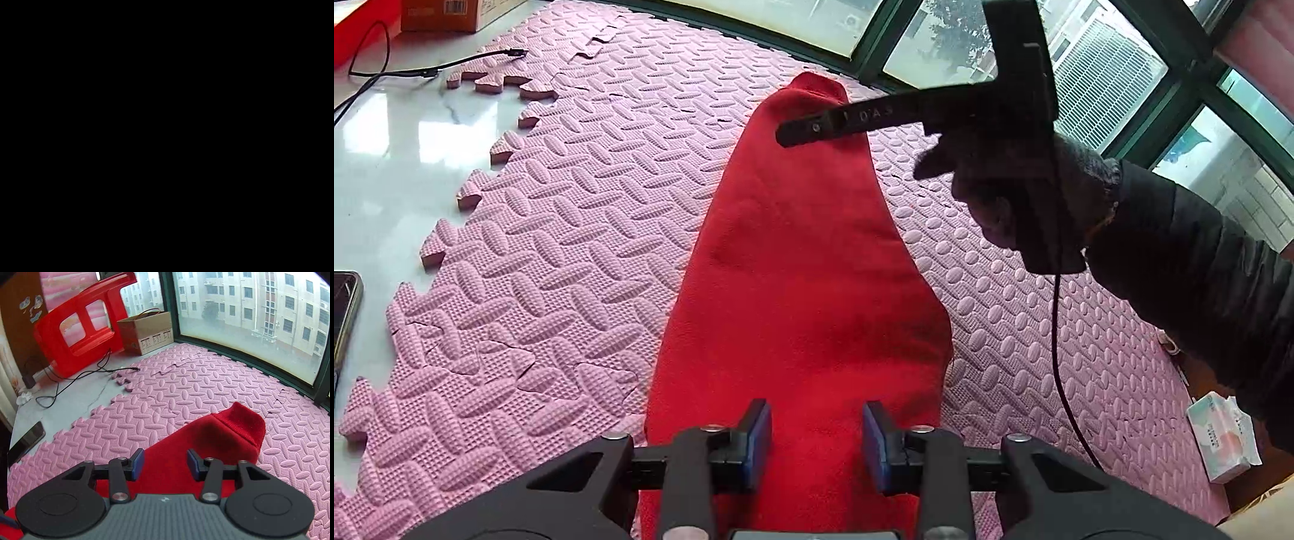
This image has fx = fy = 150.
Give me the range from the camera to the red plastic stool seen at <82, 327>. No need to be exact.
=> Close to 72 centimetres.
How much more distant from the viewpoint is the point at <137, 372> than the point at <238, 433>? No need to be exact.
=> I'd say 26 centimetres.
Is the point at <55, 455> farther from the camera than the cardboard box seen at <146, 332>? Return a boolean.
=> False
